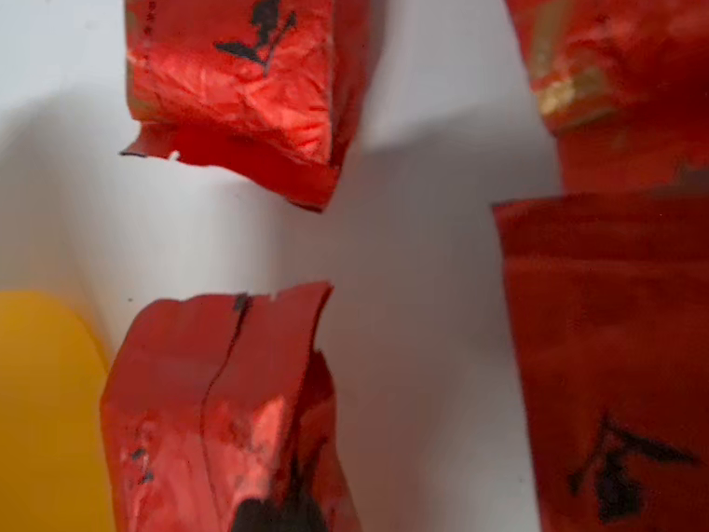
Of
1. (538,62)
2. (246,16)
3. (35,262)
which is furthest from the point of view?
(35,262)

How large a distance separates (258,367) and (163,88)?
0.205 ft

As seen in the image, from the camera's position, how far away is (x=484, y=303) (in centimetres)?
12.7

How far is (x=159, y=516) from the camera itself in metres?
0.117

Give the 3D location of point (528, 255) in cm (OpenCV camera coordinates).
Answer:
(2.7, -0.2, 10.5)

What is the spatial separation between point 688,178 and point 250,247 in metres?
0.098

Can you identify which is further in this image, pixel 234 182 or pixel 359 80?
pixel 234 182

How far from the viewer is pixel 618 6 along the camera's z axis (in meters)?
0.088

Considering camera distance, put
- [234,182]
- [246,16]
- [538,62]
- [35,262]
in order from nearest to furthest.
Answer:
[538,62] < [246,16] < [234,182] < [35,262]

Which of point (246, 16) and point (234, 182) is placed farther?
point (234, 182)

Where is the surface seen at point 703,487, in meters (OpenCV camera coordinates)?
(0.046, 0.027, 0.098)

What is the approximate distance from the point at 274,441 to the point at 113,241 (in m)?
0.116

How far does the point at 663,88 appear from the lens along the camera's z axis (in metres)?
0.090

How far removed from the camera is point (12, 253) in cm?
22.9

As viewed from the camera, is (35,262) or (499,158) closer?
(499,158)

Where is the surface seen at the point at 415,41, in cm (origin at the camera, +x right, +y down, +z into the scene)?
(1.2, -4.4, 12.8)

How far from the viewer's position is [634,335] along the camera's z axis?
9.9cm

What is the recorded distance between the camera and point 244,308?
117 mm

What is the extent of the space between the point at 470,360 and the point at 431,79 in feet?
0.172

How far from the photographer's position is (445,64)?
0.125 meters

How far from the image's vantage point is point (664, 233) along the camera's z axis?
0.094m

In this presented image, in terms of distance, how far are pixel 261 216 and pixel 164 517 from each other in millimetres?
68

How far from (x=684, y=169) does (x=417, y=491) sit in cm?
8.1
